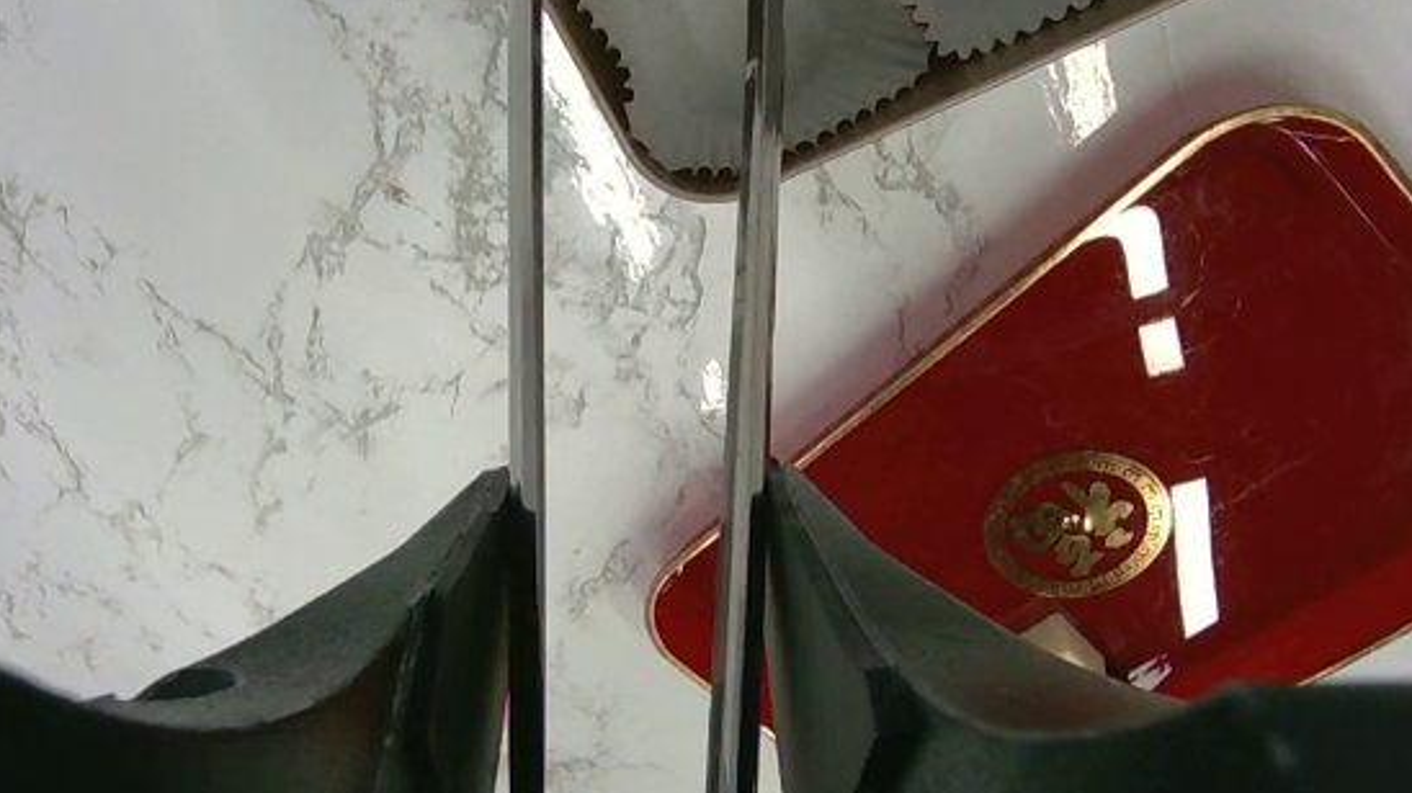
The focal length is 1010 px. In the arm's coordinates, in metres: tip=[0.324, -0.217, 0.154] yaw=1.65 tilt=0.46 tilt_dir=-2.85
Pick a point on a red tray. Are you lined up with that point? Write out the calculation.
Red tray: pixel (1181, 446)
Spot straight below the gripper: (697, 216)
Gap right in the picture ≈ 0.142 m
Gap up in the picture ≈ -0.066 m
Picture right, in the arm's axes = (cos(yaw), sin(yaw)) = (cos(1.65), sin(1.65)) = (-0.079, 0.997)
Picture up, in the arm's axes = (-sin(yaw), cos(yaw)) = (-0.997, -0.079)
Move = gap right × picture right + gap up × picture up = 0.142 × (-0.079, 0.997) + (-0.066) × (-0.997, -0.079) = (0.055, 0.147) m
Goal = tip + move = (0.324, -0.217) + (0.055, 0.147) = (0.379, -0.070) m
Distance to move = √(0.055² + 0.147²) = 0.157 m
Lined up (within 0.02 m)? 0.157 ≥ 0.02, so no
